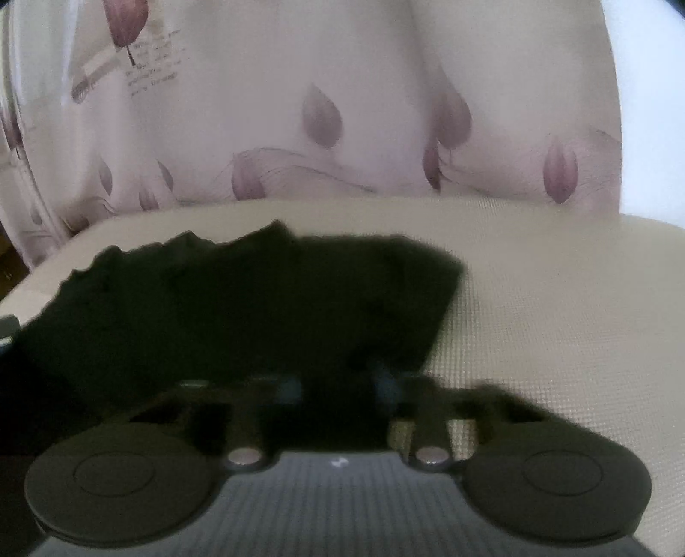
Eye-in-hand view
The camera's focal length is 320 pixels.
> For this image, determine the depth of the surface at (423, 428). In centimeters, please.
6.4 cm
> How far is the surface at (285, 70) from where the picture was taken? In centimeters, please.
33.0 cm
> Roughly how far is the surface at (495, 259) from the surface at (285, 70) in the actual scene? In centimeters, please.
32.6 cm
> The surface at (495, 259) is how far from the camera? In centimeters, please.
24.7 cm
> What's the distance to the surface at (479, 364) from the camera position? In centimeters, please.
16.8 cm
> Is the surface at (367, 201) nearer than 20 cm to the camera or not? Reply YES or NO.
NO
